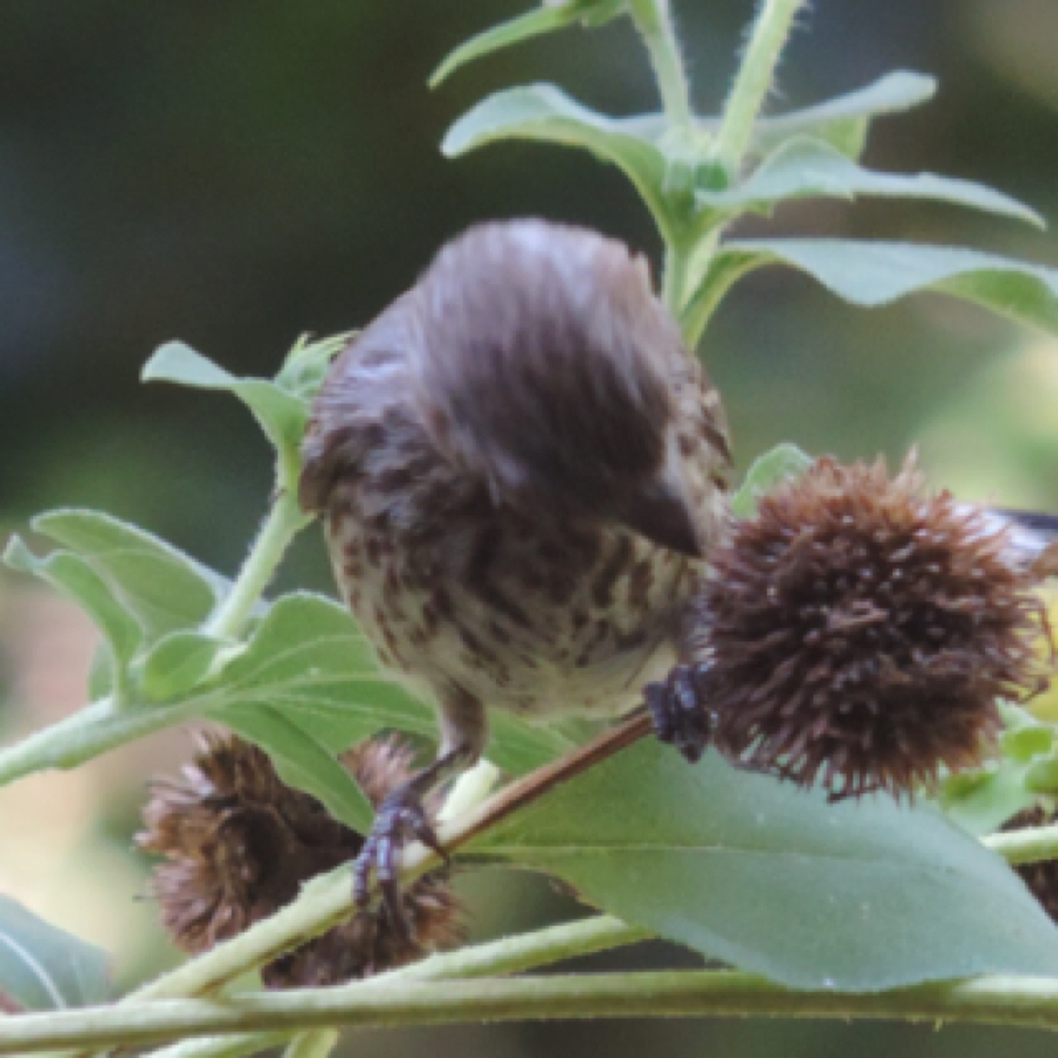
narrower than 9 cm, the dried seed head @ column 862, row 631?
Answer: Yes.
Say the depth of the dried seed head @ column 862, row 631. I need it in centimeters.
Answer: 28.4 cm from the camera.
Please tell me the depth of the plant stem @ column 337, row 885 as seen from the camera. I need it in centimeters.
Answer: I'd say 31.3 cm.
